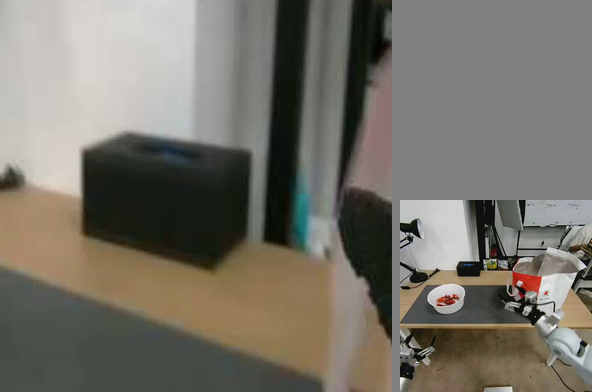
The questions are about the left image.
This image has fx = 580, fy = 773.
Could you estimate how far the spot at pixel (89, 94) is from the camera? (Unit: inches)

Around 36.3 in

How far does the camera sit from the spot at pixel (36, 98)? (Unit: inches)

Around 38.1 in

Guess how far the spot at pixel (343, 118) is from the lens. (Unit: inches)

Around 55.7 in

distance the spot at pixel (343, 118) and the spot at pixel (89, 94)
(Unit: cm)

Around 69.5 cm

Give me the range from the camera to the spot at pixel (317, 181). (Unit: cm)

Around 142.6 cm

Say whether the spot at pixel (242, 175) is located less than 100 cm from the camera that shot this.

Yes

